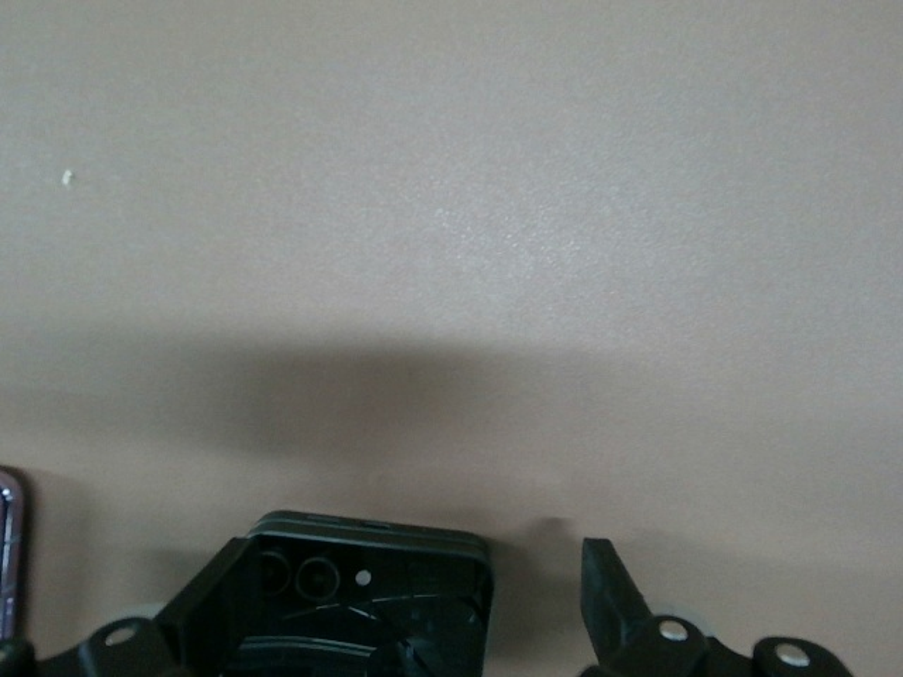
Should the jaws be shifted right to match up with the phone near (371, 598)?
nope
Looking at this photo, what's the depth of the phone near (371, 598), in centimeters?
It's roughly 14.8 cm from the lens.
